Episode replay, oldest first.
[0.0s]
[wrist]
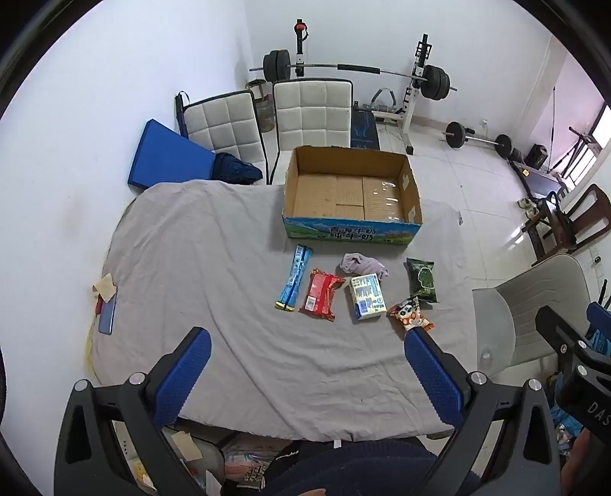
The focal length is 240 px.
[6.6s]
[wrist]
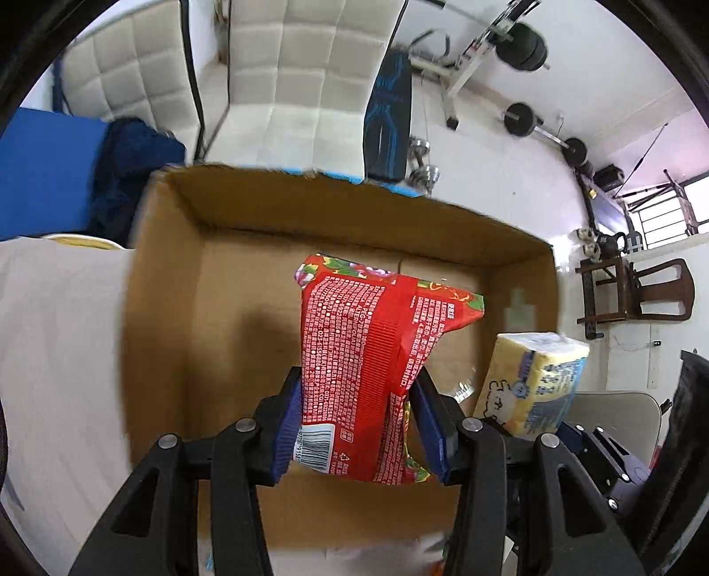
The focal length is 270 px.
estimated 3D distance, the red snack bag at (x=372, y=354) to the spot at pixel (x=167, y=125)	75.2 cm
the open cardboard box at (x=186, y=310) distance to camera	19.2 cm
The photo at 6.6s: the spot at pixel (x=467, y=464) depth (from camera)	6.3 cm
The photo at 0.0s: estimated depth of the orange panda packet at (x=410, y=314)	42.5 cm
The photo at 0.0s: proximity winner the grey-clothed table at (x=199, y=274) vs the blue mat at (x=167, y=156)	the grey-clothed table
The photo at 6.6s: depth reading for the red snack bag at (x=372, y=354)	10.0 cm
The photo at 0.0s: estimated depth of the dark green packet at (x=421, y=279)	44.9 cm
